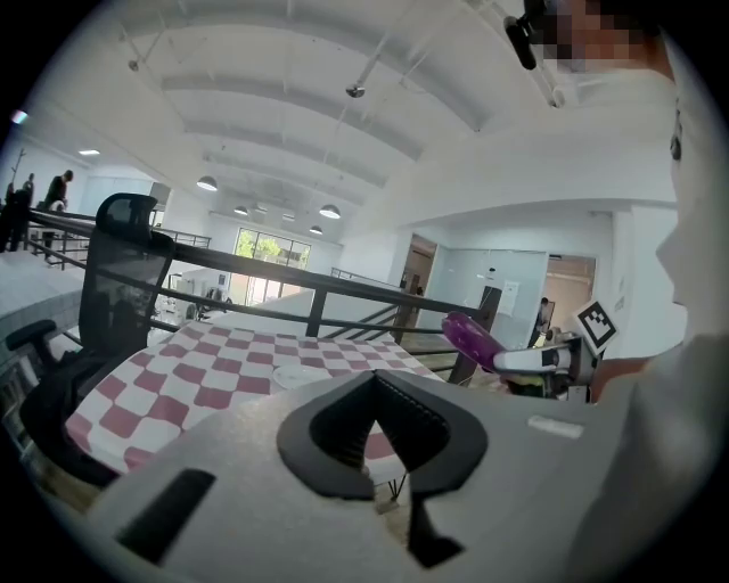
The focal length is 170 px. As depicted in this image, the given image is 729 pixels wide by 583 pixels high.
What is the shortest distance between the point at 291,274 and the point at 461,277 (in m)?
4.26

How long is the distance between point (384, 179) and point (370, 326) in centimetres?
462.1

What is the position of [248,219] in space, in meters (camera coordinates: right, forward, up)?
(-4.344, 5.299, 2.569)

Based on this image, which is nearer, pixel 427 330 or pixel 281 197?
pixel 427 330

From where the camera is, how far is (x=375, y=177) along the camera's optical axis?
13.790 ft

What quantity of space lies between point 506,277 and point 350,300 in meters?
3.22

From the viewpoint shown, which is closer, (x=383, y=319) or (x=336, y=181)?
(x=383, y=319)

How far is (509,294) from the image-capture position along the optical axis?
9.601 ft

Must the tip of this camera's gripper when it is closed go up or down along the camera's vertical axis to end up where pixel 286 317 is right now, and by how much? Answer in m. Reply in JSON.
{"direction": "down", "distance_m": 0.084}

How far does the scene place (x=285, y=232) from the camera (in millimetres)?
5733

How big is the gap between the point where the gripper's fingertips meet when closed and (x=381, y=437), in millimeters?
361

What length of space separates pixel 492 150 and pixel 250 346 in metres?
3.19

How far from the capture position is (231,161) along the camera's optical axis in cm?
350.4

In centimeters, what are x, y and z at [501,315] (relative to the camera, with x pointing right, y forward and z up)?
(273.6, 300.0, -54.5)

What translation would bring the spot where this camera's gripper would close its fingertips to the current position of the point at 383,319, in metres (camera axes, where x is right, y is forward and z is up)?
(0.242, 2.693, -0.441)

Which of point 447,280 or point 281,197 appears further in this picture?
point 281,197

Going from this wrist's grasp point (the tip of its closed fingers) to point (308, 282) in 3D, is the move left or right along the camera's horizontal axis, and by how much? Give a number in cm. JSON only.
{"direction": "left", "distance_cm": 29.3}

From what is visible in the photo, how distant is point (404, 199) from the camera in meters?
3.38

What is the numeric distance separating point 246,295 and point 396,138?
6823 millimetres

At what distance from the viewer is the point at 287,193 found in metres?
5.29

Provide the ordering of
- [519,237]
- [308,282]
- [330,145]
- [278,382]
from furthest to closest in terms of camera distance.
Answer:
1. [330,145]
2. [519,237]
3. [308,282]
4. [278,382]

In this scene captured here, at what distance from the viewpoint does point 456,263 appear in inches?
166.99

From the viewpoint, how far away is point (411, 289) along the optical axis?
9.423 ft

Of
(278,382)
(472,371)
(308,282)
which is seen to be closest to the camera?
(278,382)

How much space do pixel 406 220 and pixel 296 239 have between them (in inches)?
171.19

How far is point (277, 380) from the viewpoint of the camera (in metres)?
0.42

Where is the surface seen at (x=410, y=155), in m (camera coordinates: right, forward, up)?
(0.884, 3.009, 2.801)
